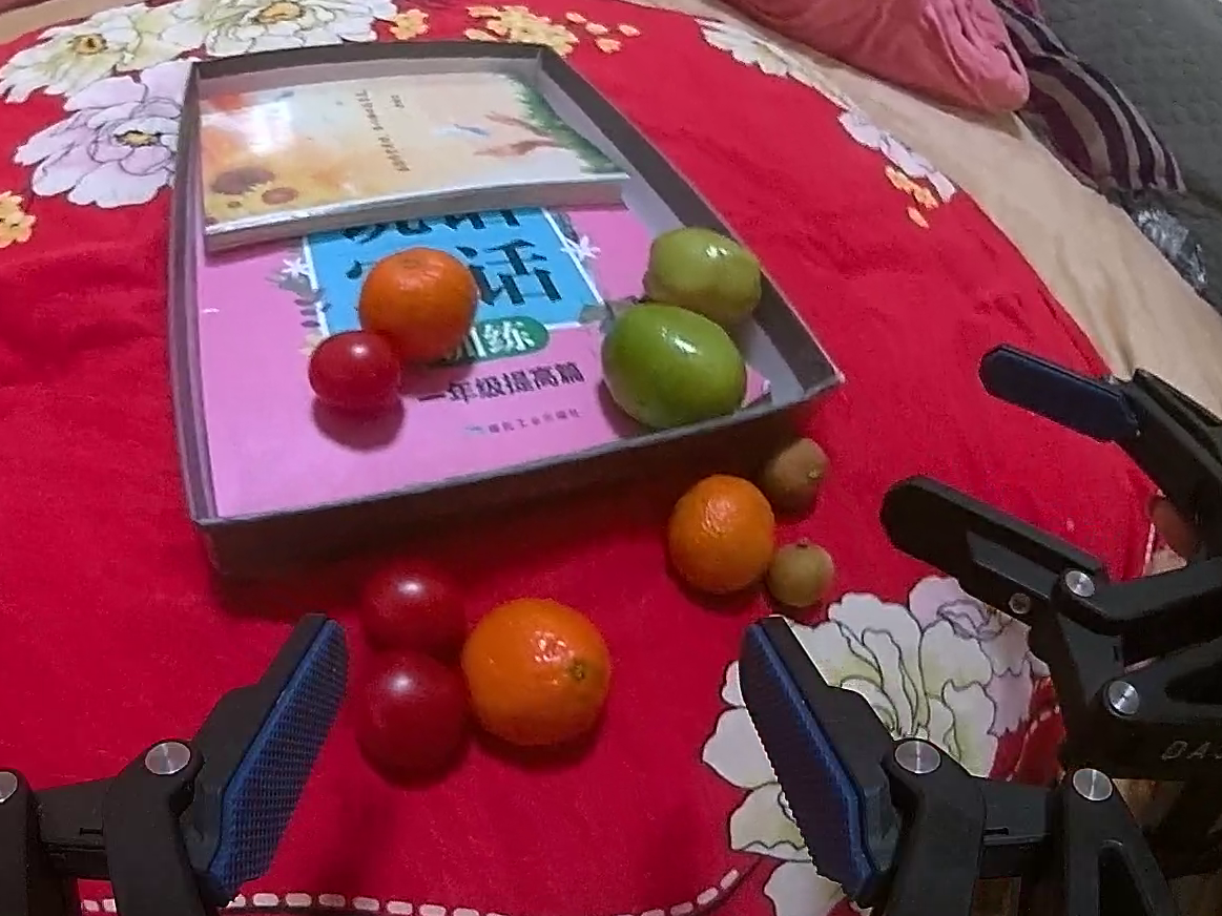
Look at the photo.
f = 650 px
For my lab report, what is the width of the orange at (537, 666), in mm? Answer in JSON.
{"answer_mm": 37}
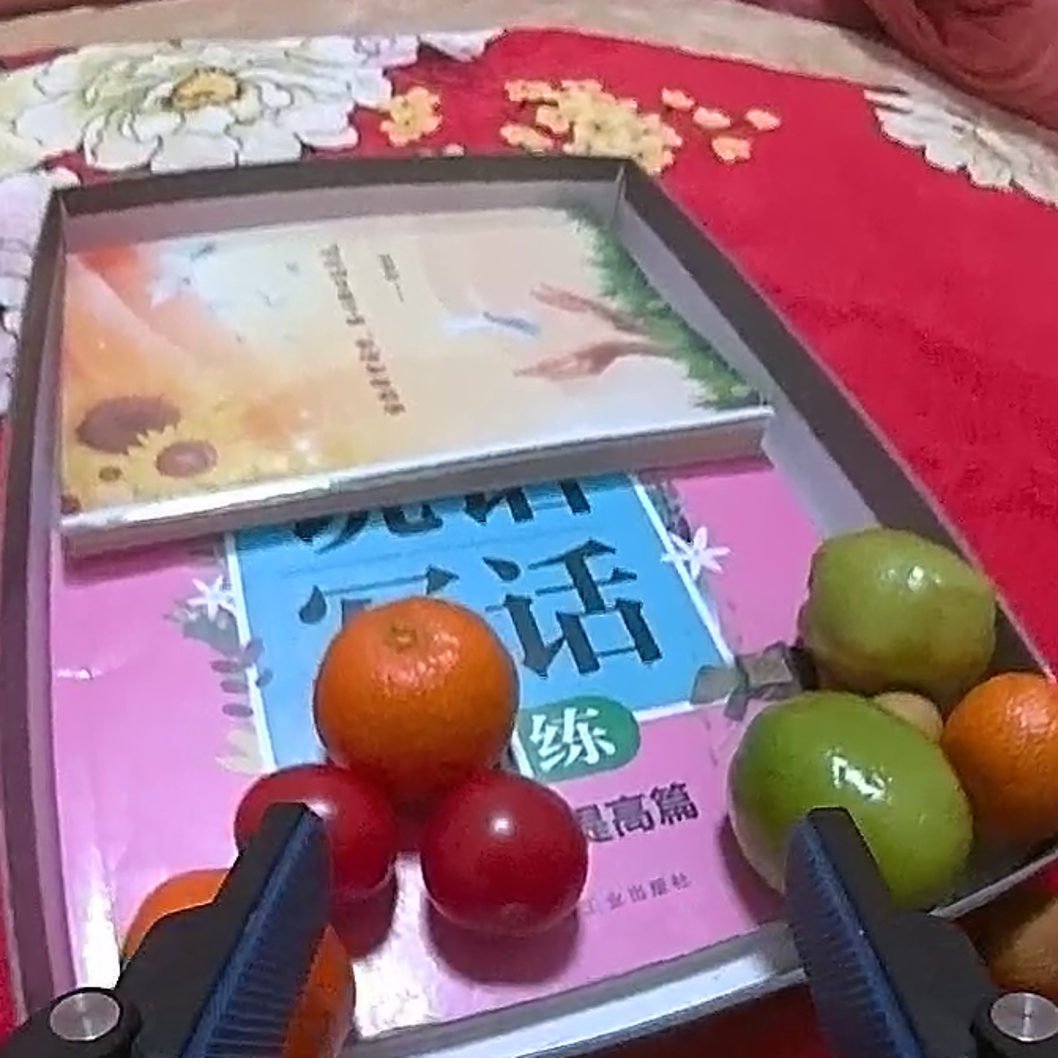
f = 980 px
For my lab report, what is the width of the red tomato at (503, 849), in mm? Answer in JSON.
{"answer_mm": 30}
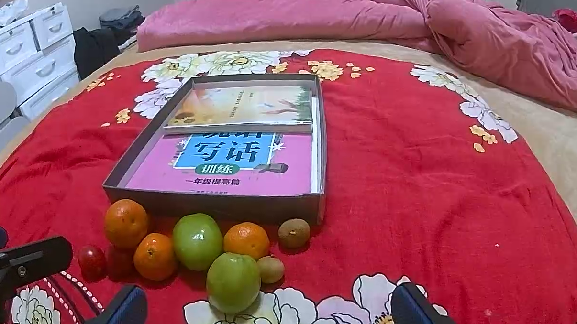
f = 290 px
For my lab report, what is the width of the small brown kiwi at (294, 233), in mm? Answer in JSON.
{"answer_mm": 27}
